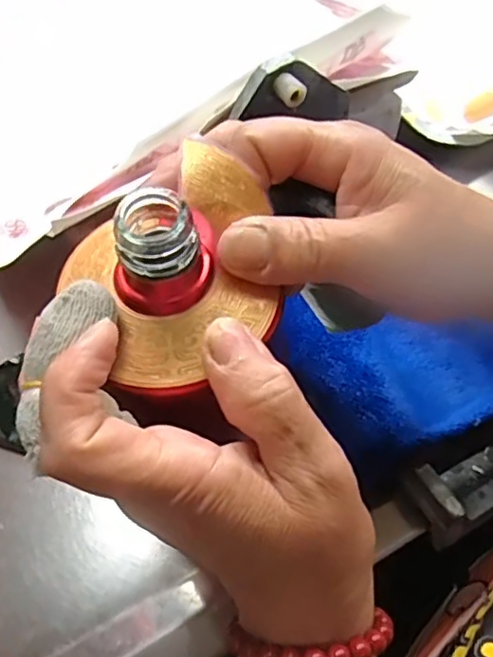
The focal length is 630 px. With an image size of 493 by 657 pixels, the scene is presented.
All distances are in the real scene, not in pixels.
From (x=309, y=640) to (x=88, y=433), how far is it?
0.105 meters

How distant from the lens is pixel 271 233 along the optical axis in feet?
0.692

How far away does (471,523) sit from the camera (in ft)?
1.077

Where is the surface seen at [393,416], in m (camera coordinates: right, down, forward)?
(0.076, 0.046, 0.325)

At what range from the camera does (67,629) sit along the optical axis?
325mm

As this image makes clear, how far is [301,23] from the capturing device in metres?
0.532

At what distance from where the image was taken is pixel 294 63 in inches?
14.29

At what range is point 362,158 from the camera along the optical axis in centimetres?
21.7

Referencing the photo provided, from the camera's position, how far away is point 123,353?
0.207 meters

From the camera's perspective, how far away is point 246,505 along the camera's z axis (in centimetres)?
18.4

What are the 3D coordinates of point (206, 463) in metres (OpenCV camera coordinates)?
(-0.012, 0.040, 0.183)

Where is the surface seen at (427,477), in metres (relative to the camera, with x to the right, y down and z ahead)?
(0.093, 0.077, 0.325)

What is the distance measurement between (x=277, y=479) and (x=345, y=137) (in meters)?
0.119

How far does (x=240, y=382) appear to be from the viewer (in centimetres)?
19.1

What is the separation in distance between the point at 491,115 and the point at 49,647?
475 millimetres

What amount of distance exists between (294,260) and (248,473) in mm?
71

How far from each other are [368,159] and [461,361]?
0.591ft

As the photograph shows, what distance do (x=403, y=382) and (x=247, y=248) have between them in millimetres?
168
